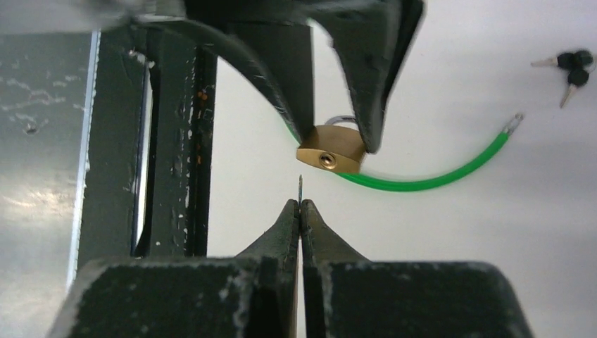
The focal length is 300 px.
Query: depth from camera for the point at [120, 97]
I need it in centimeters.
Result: 35.6 centimeters
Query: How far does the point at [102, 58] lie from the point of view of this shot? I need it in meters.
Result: 0.364 meters
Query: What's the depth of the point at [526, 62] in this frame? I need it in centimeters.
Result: 37.2 centimeters
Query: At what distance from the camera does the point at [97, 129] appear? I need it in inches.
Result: 13.8 inches
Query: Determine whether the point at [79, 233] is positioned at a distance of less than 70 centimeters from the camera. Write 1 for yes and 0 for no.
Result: 1
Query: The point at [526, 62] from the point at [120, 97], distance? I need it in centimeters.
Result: 49.7 centimeters
